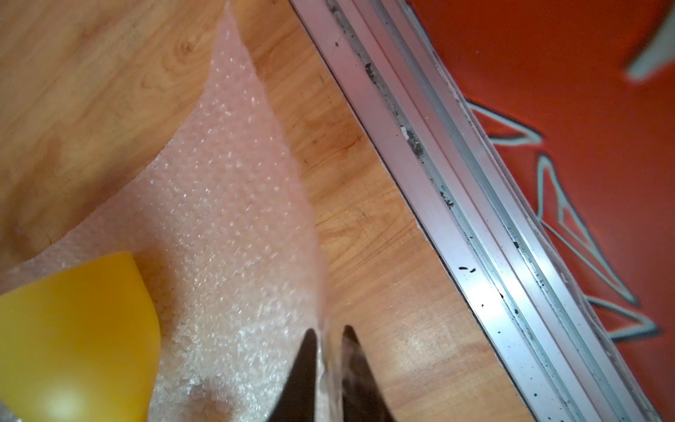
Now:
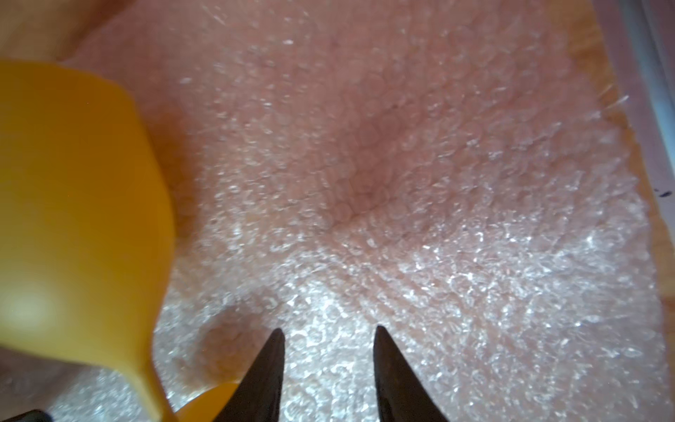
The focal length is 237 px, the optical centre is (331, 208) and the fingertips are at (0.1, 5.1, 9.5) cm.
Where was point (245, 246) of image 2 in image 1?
[202, 341]
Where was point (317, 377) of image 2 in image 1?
out of view
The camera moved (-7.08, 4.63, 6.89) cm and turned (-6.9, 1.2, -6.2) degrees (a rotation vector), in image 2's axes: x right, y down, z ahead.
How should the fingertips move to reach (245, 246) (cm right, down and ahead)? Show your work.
Match in image 1: (202, 341)
Lens distortion: small
With the camera's turn undone = (202, 341) rotated by (6.9, -1.2, 6.2) degrees = (191, 293)
Parallax in x = 191 - 245 = -54 px
Pixels from centre = 191 - 331 = -140 px
Depth = (focal length · move right - pixels from centre · move ahead) / parallax = (237 · (-7.08) - (-140) · 6.89) / (-54) = (-1677.96 - (-964.6)) / (-54) = -713.36 / (-54) = 13.2 cm
Right of the camera = (x - centre x) · depth / focal length = (245 - 331) · 13.2 / 237 = -4.8 cm
Down from the camera = (y - centre y) · depth / focal length = (246 - 208) · 13.2 / 237 = 2.1 cm
Offset = (right, down, depth) - fingertips = (-4.8, 2.1, 13.2) - (0.1, 5.1, 9.5) = (-4.9, -3.0, 3.7) cm
Between the fingers? no
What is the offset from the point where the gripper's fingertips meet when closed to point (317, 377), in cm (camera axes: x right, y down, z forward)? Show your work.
Match in image 1: out of view, so can't triangulate
Depth by eye ≈ 14.5 cm
Right of the camera ≈ -0.8 cm
Down from the camera ≈ 9.7 cm
Offset = (right, down, depth) - fingertips = (-0.8, 9.7, 14.5) - (0.1, 5.1, 9.5) = (-0.9, 4.6, 5.0) cm
Between the fingers? no
